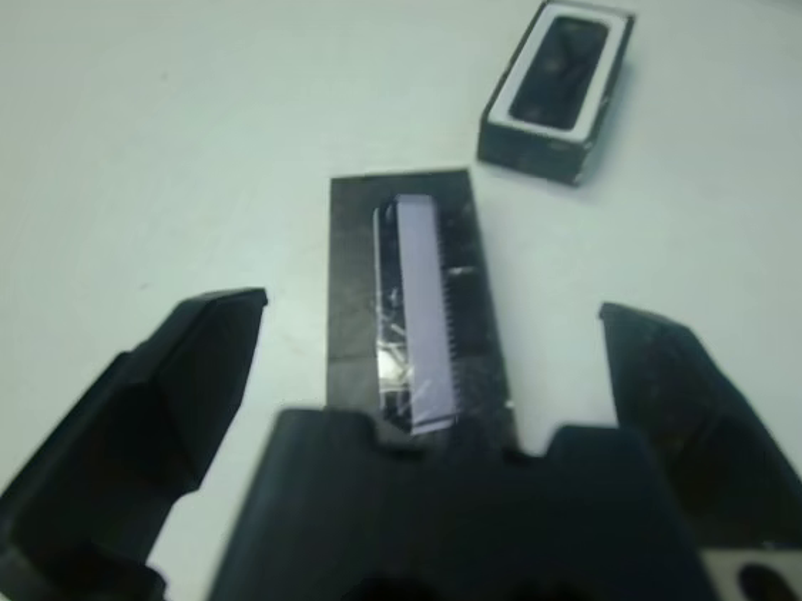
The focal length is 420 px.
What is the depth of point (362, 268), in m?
0.144
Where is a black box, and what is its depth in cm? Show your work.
Pixel: (543, 117)
Edge pixels: (506, 70), (607, 104)
Size in pixels = √((607 - 506)² + (104 - 70)²) = 107 px
Physical size ≈ 5.2 cm
Distance from the camera = focal length · physical size / size in pixels = 420 · 5.2 / 107 = 20.4 cm
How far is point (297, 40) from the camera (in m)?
0.253
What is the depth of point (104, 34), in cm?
26.2
